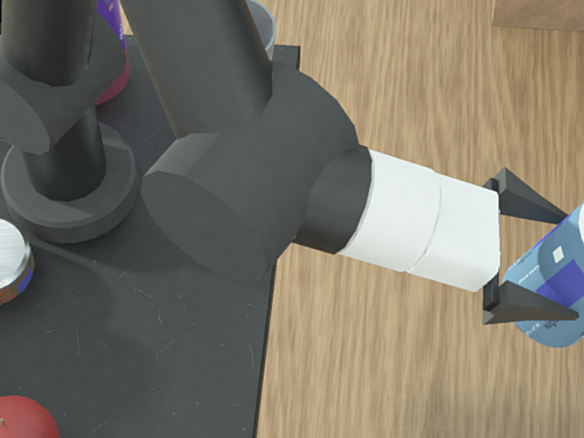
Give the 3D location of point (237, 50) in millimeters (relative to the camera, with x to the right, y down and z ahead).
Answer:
(-34, -107, 949)

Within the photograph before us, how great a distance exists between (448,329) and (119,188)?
82.2 centimetres

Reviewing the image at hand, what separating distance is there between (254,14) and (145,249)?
26.2cm

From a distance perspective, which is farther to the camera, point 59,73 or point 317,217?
point 59,73

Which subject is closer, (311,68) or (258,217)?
(258,217)

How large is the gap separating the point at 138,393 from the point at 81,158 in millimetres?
226

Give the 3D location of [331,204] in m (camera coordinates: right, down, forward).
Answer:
(0.026, -0.009, 0.969)

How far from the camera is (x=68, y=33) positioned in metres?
1.219

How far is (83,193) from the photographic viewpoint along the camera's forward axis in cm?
144.1

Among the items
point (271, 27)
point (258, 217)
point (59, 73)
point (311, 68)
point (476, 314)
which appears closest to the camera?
point (258, 217)

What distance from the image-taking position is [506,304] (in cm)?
100.4

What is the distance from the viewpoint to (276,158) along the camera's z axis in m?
0.943

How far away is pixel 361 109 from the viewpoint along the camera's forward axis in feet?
7.776

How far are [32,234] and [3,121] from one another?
0.537 feet

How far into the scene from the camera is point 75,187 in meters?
1.428

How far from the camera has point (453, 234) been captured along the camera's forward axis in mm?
1011

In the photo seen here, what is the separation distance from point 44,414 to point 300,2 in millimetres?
1335

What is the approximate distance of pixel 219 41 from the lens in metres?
0.944

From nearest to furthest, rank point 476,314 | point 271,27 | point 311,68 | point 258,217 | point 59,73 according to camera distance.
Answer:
point 258,217, point 59,73, point 271,27, point 476,314, point 311,68

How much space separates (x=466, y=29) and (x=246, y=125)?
1563 mm

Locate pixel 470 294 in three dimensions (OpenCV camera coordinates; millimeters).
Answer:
(260, 110, 2181)

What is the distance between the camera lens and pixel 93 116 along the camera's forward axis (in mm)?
1381

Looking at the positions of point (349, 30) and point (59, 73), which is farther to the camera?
point (349, 30)
